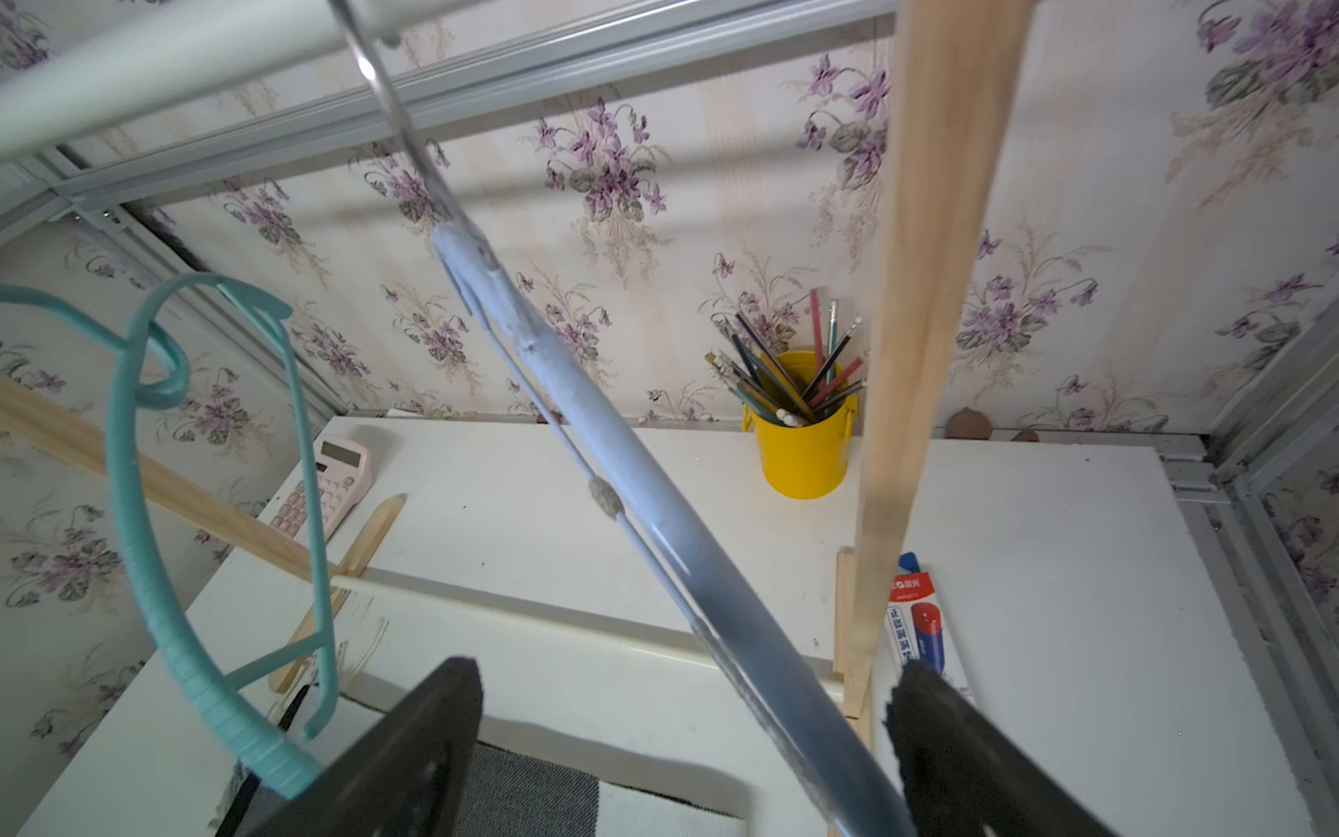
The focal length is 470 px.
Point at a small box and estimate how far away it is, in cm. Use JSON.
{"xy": [918, 635], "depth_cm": 38.4}
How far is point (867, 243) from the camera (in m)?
0.408
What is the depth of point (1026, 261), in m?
0.385
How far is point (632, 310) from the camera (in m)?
0.524
